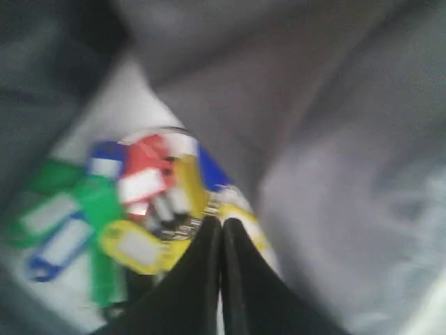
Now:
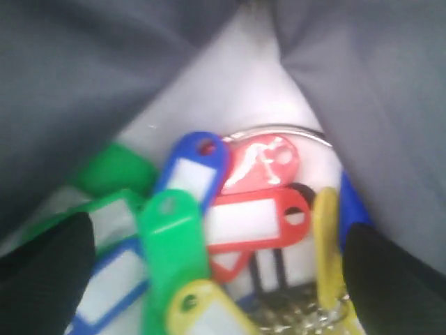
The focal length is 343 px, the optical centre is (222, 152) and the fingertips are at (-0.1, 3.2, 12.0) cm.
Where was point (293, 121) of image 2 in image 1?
[165, 124]
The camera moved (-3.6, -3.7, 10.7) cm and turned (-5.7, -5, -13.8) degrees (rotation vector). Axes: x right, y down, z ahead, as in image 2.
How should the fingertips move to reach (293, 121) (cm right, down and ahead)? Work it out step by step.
Same point in image 1: (165, 124)
Lens distortion: small
Without the rotation = (165, 124) rotated by (5.7, 5, 13.8) degrees = (207, 81)
Parallax in x = 207 − 293 = -86 px
Pixels from centre = 207 − 222 = -15 px
Depth = (focal length × move right − pixels from centre × move ahead) ÷ parallax = (343 × (-3.6) − (-15) × 10.7) ÷ (-86) = (-1234.8 − (-160.5)) ÷ (-86) = -1074.3 ÷ (-86) = 12.5 cm
Right of the camera = (x − centre x) × depth ÷ focal length = (293 − 222) × 12.5 ÷ 343 = 2.6 cm
Down from the camera = (y − centre y) × depth ÷ focal length = (121 − 152) × 12.5 ÷ 343 = -1.1 cm
From the fingertips = (right, down, depth) − fingertips = (2.6, -1.1, 12.5) − (-0.1, 3.2, 12.0) = (2.7, -4.3, 0.5) cm
Between the fingers? no
